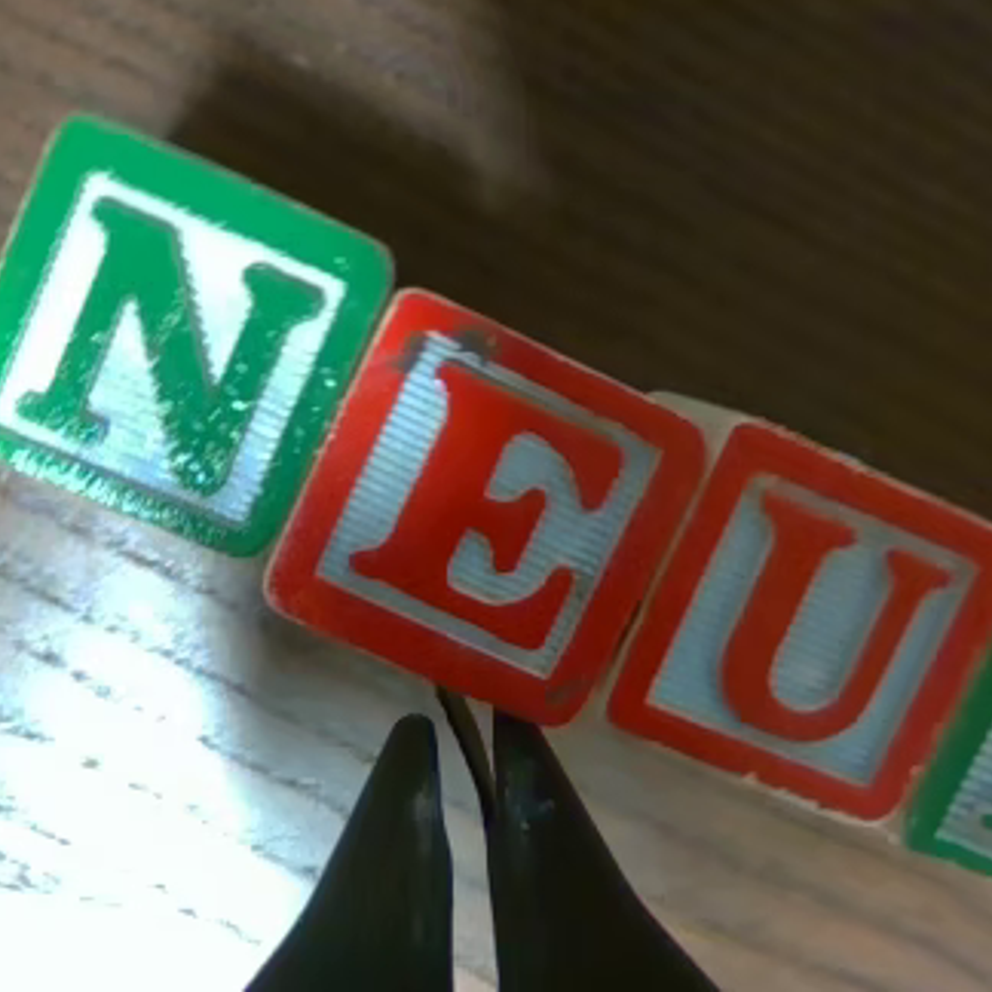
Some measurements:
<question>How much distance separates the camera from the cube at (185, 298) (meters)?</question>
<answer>0.081 m</answer>
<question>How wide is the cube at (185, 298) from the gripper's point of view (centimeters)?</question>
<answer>2.9 cm</answer>
